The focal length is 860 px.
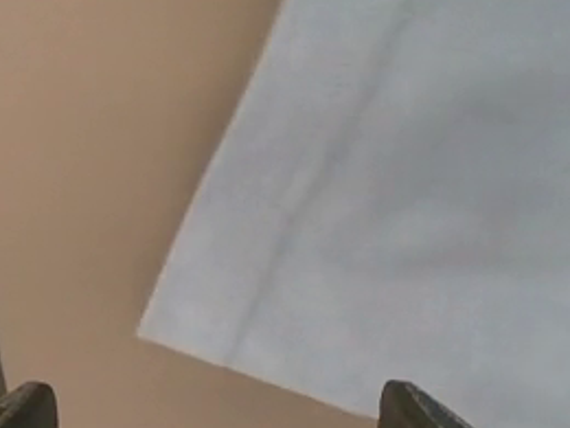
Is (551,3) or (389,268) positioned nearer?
(551,3)

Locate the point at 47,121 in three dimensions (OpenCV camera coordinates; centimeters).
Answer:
(-5.3, -2.0, 19.2)

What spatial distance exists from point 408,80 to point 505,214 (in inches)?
1.48

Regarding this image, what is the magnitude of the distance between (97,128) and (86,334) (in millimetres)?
54

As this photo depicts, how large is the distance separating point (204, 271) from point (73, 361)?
0.04 meters

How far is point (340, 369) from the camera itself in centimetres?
21.3

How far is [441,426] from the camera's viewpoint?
0.12m

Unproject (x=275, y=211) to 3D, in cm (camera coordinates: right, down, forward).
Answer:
(-0.2, 0.0, 19.7)

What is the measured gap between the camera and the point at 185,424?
8.75 inches

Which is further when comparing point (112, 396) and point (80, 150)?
point (112, 396)

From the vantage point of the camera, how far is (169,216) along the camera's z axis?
0.654 ft

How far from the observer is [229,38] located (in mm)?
183

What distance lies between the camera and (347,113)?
0.19 meters

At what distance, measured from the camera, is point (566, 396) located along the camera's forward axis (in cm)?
21.1

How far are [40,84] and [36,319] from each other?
0.06 meters

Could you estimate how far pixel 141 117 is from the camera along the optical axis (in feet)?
0.62

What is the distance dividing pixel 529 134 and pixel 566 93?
1.1 centimetres

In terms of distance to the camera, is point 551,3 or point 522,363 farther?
point 522,363

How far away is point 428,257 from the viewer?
199 millimetres

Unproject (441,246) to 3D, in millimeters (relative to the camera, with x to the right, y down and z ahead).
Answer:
(35, 8, 198)

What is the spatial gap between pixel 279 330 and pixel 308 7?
0.08 m
